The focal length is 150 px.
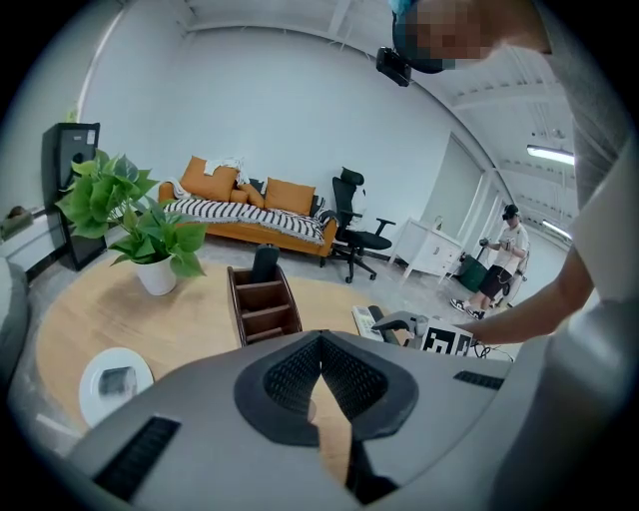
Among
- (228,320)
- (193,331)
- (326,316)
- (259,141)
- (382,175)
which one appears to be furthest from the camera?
(382,175)

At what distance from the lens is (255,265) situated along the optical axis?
0.272 meters

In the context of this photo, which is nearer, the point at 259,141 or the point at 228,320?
the point at 228,320

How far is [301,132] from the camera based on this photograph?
1418 mm

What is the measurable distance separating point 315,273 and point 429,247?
167.7 centimetres

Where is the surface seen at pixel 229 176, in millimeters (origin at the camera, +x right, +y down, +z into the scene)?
(-878, -817, 1265)

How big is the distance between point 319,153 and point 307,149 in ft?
0.520

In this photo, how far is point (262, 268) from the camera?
0.280 m

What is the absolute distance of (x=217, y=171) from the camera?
1187 mm

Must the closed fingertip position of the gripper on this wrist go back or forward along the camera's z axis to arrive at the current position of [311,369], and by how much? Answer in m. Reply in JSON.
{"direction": "back", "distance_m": 0.023}

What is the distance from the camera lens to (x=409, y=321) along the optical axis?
0.268 meters

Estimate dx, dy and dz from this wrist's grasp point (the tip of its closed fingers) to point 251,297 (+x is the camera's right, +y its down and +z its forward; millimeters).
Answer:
(-130, 20, 150)

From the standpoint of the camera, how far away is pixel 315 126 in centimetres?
140.4

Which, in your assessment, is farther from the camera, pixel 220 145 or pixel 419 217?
pixel 419 217

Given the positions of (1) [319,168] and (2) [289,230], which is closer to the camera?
(2) [289,230]

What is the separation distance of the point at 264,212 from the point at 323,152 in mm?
1020

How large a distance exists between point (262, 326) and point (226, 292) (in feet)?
0.560

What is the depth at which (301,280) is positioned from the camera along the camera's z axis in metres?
0.493

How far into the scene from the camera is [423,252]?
6.109 ft

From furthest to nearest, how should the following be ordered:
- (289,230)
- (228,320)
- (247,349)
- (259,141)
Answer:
(259,141) → (289,230) → (228,320) → (247,349)

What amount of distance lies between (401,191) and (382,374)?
2.420 meters

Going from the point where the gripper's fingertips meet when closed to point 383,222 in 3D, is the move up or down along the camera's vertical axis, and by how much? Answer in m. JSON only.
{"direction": "up", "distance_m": 0.462}

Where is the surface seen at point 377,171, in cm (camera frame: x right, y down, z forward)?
(79.2, -114.4, 174.0)

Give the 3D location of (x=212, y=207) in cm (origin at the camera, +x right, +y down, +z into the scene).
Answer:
(-93.7, -45.5, 114.5)

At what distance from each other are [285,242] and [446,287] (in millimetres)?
2889

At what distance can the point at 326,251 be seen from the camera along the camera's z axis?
4.675 ft

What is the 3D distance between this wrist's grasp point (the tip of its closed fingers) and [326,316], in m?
0.296
